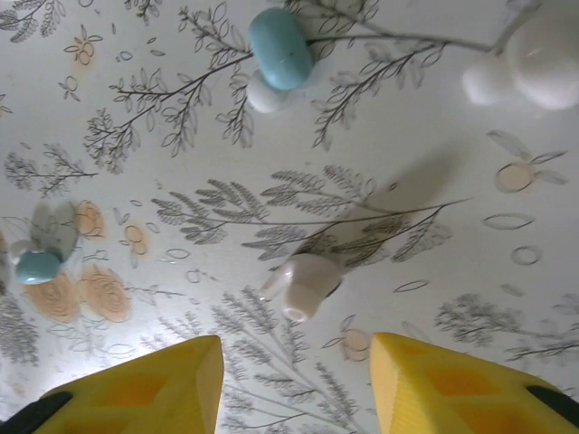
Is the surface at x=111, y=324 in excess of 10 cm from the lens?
Yes

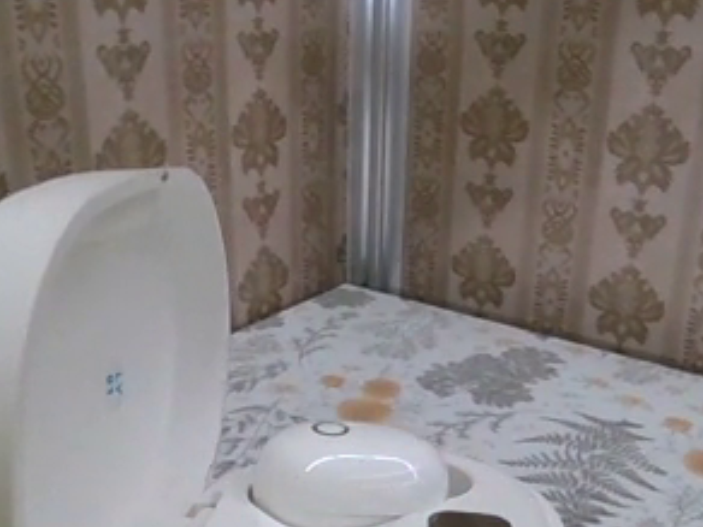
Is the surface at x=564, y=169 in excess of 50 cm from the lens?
Yes

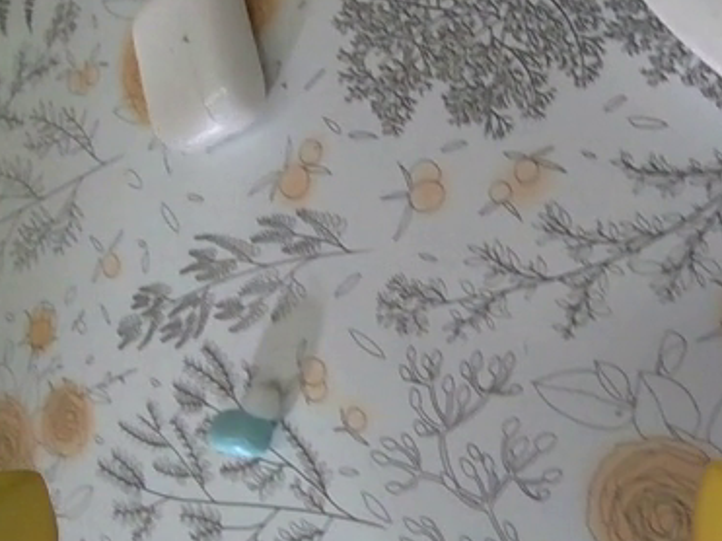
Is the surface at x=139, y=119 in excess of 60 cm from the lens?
No

